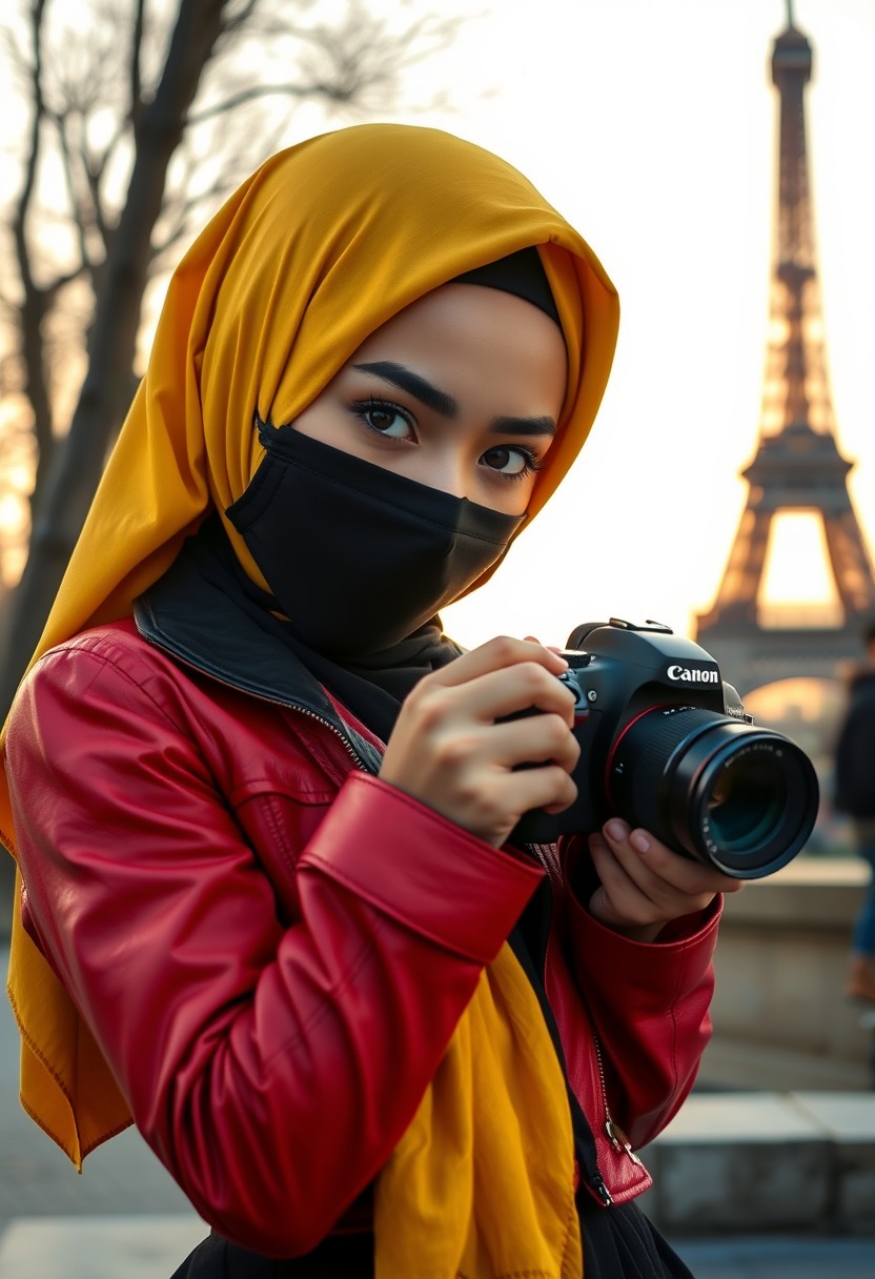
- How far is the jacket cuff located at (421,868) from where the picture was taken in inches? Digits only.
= 34.3
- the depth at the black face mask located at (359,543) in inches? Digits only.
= 39.1
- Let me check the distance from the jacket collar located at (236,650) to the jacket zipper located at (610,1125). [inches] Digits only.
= 11.1
